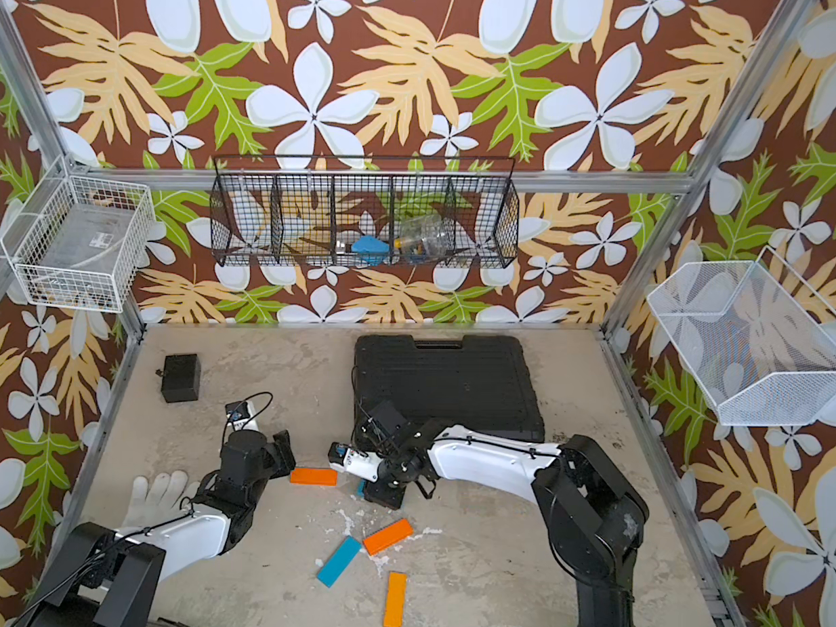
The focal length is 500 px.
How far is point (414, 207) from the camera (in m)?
0.979
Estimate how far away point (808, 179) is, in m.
0.732
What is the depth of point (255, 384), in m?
1.120
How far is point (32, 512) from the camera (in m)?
0.864
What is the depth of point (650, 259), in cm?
108.2
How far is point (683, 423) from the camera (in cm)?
101.0
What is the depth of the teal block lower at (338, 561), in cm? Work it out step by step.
Endpoints: (321, 583), (354, 539)
Actual size ≈ 9.2 cm
Apparent size = √((354 - 321)² + (583 - 539)²) = 55 px
Distance = focal length · actual size / apparent size = 500 · 9.2 / 55 = 83.6 cm
